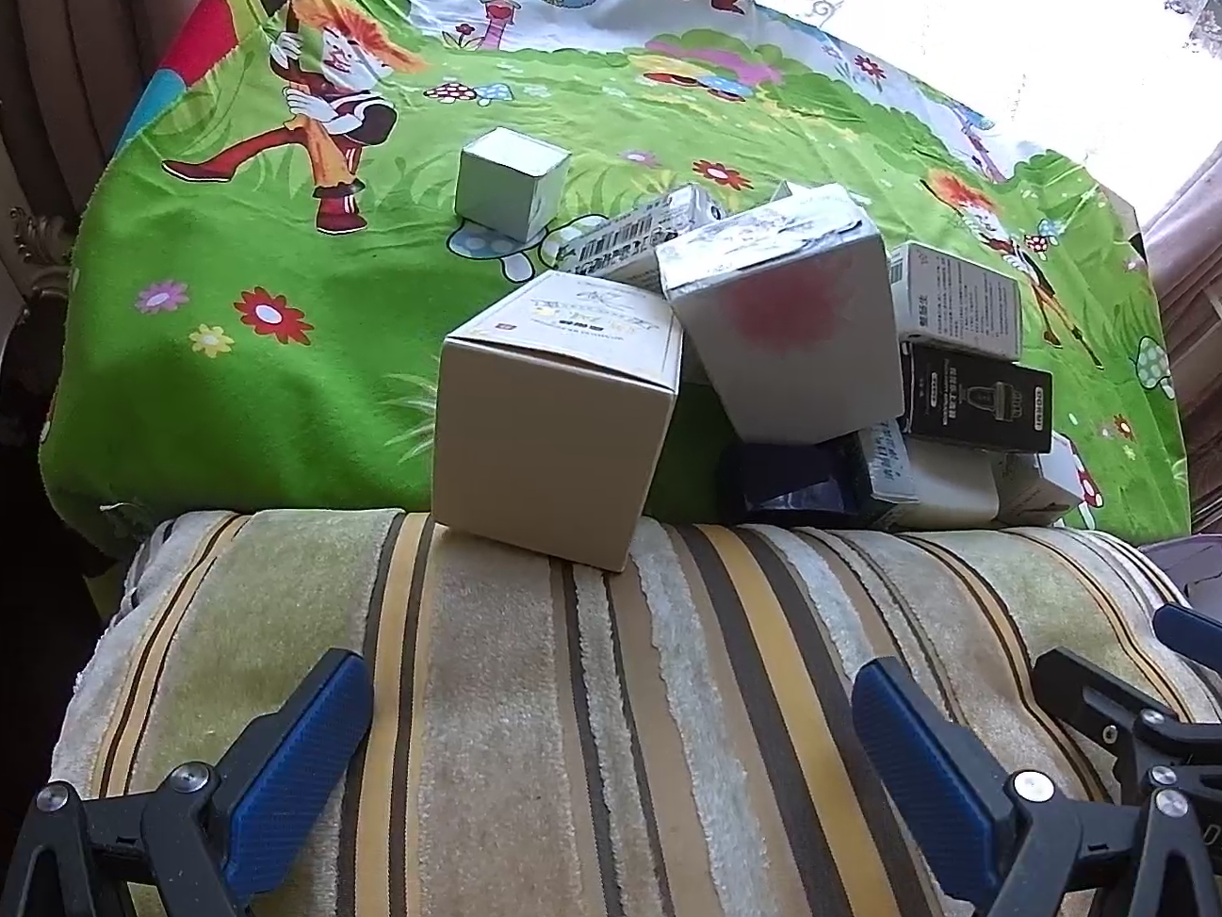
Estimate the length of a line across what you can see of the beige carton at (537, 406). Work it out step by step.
Actual size ≈ 5.0 cm
Endpoints: (439, 381), (662, 439)
Size in the image = √((662 − 439)² + (439 − 381)²) = 230 px
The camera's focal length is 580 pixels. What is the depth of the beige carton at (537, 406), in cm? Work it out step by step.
Depth = focal length × actual size / size in the image = 580 × 5.0 / 230 = 12.6 cm
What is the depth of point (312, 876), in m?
0.075
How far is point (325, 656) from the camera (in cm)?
10.0
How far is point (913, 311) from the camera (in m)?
0.198
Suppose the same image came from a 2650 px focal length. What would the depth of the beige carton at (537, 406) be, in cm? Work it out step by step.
Depth = focal length × actual size / size in the image = 2650 × 5.0 / 230 = 57.6 cm
